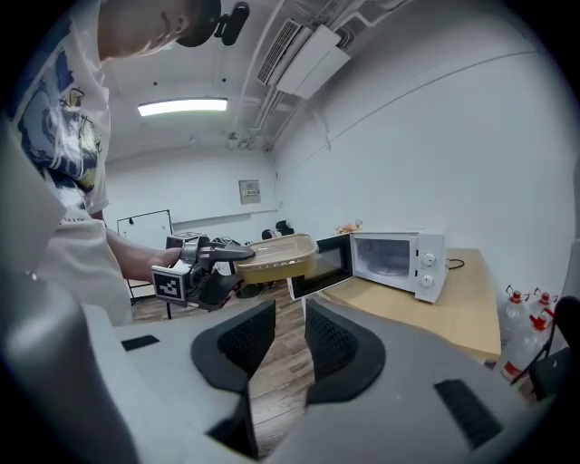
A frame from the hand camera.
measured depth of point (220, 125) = 189 centimeters
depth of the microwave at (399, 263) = 56 centimeters
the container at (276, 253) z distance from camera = 24 centimeters
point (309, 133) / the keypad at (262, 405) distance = not found
